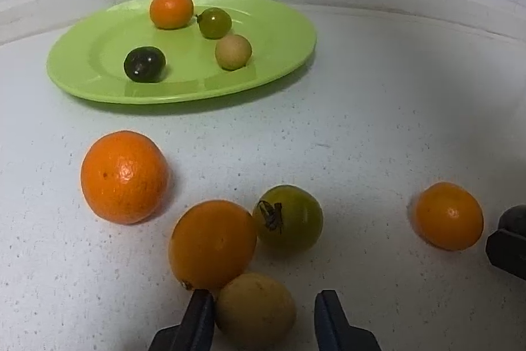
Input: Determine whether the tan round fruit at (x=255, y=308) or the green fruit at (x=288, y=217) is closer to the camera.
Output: The tan round fruit
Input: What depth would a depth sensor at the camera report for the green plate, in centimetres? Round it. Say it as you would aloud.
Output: Twenty-four centimetres
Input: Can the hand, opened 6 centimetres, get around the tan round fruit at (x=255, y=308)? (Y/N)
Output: Y
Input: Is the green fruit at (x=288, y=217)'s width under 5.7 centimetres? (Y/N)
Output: Y
